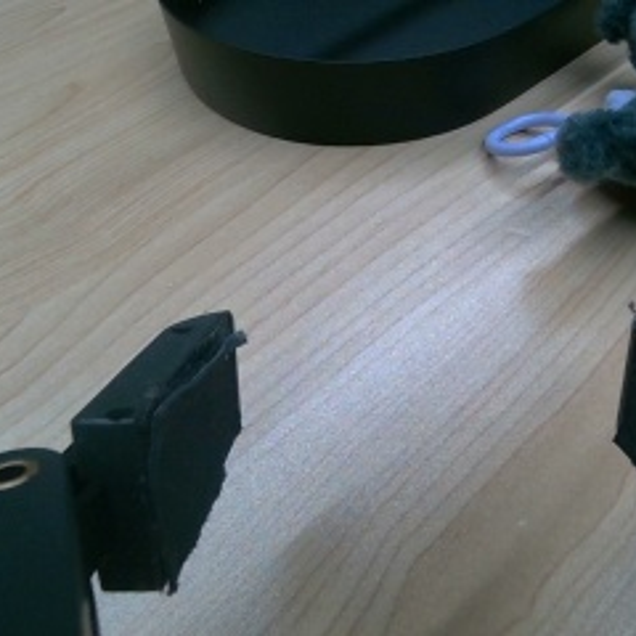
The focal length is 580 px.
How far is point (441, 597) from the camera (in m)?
0.114
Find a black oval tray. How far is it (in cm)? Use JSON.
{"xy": [343, 72], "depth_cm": 17.6}
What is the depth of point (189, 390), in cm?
7.8
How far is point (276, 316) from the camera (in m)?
0.155
